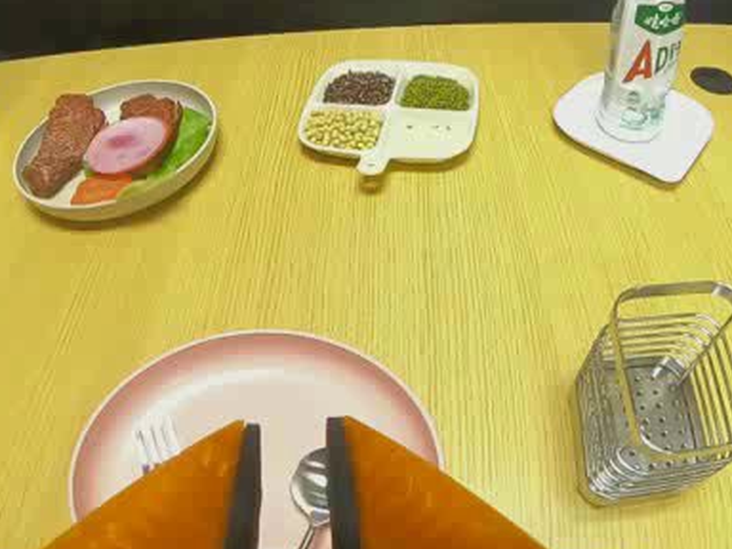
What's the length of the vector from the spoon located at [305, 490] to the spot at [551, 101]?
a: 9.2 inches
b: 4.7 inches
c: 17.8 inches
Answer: c
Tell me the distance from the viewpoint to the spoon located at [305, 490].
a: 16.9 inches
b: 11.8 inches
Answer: b
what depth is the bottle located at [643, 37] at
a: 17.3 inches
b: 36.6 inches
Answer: a
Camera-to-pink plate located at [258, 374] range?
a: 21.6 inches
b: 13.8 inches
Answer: b
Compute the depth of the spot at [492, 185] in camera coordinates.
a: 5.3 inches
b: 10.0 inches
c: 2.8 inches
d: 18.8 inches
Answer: d
